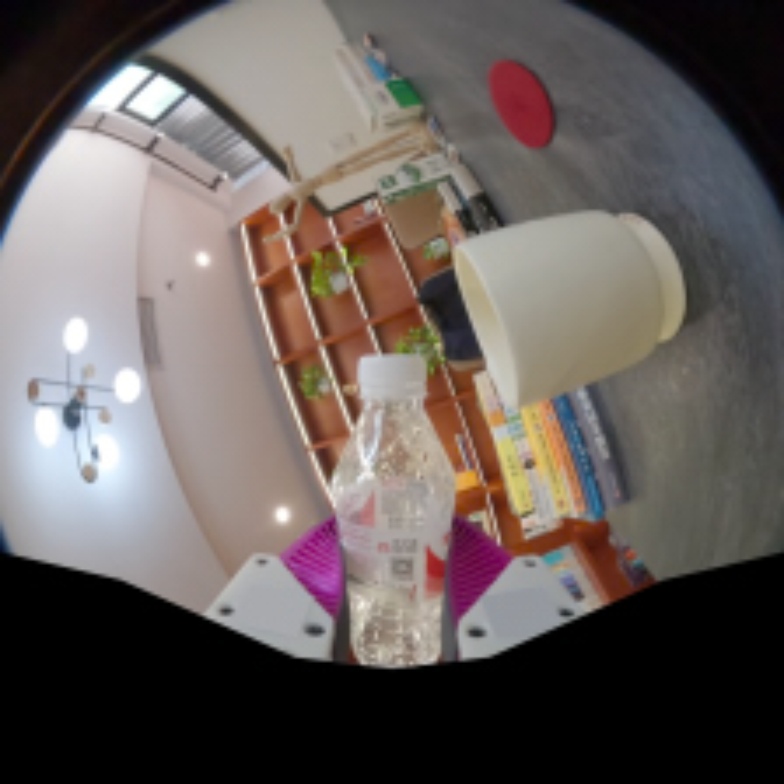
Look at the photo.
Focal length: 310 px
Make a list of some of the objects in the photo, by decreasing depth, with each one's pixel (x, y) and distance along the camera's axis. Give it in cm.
1. green potted plant: [313, 379]; 248.1 cm
2. wooden bookshelf: [379, 306]; 246.1 cm
3. green potted plant: [330, 271]; 235.9 cm
4. green potted plant: [425, 341]; 222.4 cm
5. green potted plant: [435, 250]; 220.1 cm
6. book: [565, 565]; 125.6 cm
7. wooden mannequin: [411, 141]; 41.8 cm
8. book: [516, 481]; 34.7 cm
9. book: [530, 418]; 32.5 cm
10. book: [544, 516]; 30.6 cm
11. book: [554, 432]; 29.3 cm
12. book: [561, 407]; 28.6 cm
13. book: [607, 474]; 22.9 cm
14. white cup: [565, 302]; 9.7 cm

